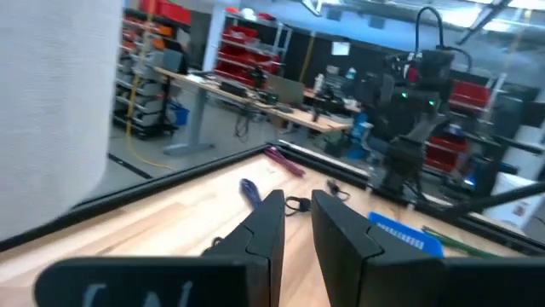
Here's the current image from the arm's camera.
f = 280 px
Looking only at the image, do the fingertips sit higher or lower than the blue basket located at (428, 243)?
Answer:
higher
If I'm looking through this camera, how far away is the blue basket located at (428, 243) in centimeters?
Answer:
about 44.4 cm
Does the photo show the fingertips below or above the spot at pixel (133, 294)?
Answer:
above
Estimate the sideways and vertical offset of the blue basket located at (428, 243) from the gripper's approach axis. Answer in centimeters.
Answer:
right 23.9 cm / down 22.9 cm
